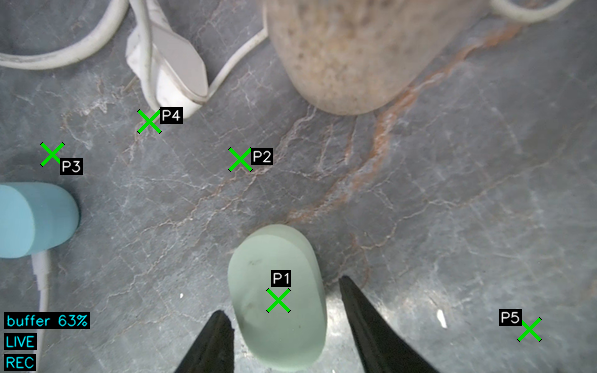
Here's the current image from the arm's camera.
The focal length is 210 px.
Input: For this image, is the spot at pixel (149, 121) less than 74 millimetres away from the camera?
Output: No.
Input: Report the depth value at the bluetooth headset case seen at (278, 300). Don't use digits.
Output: Eighty-nine millimetres.
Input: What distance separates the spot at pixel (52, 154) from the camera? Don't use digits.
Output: One hundred fifty-two millimetres.
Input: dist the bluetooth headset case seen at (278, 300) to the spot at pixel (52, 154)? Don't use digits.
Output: One hundred ninety-three millimetres.
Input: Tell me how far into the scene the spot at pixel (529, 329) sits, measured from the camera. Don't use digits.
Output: One hundred two millimetres.
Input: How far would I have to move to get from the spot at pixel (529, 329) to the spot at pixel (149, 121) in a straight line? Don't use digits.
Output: Two hundred thirty-nine millimetres.
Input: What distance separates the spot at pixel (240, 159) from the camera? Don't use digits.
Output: One hundred twenty-seven millimetres.
